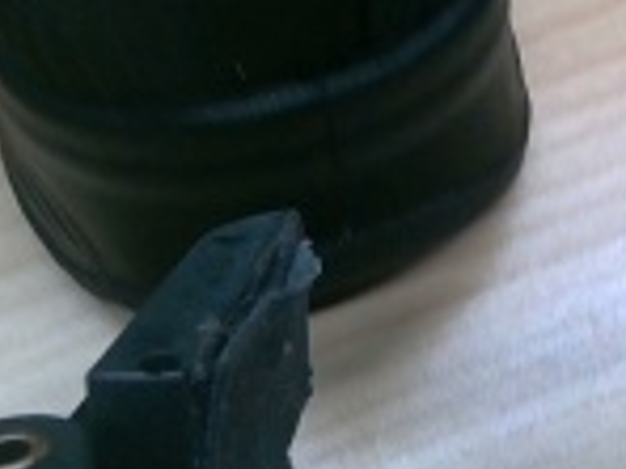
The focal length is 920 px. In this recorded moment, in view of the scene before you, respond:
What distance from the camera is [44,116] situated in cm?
12.1

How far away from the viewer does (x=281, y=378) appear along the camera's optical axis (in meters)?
0.09

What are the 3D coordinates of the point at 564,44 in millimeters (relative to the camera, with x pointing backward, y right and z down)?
(-175, 50, -38)

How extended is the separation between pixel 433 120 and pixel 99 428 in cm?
6.8

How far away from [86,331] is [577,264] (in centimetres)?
7.9

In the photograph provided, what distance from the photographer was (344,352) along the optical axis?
0.14m

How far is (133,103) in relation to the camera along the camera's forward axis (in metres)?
0.12

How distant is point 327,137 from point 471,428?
0.05m

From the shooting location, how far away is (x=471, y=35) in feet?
0.40

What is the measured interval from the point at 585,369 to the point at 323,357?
40mm

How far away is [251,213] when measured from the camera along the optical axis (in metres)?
0.12

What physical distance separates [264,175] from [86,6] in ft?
0.10

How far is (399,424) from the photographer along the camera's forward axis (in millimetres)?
136

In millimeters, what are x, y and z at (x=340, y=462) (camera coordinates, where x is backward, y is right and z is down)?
(-134, 4, 33)

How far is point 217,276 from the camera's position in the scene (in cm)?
8.6

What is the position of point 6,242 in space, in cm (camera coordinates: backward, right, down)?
(-16.2, -5.0, 0.1)

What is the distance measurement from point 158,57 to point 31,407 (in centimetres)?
6.1

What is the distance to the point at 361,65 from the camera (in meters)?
0.12
